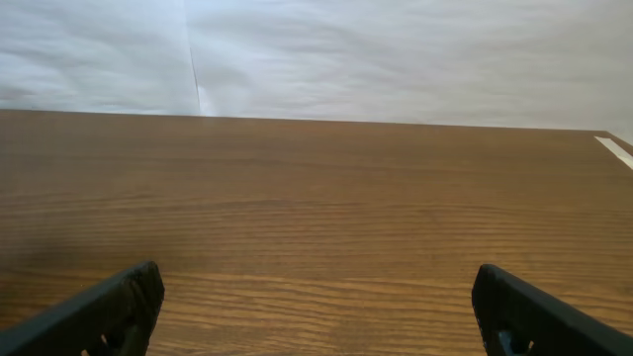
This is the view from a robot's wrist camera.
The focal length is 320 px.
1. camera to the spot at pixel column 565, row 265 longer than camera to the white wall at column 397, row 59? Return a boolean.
False
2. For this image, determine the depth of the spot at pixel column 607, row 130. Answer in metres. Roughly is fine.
0.63 metres
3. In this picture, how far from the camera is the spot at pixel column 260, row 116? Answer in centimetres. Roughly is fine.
64 centimetres
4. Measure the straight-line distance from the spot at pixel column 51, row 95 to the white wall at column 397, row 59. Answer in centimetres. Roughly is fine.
66 centimetres
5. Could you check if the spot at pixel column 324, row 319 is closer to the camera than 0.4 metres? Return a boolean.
True
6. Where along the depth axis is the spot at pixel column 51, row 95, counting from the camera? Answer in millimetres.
622 millimetres
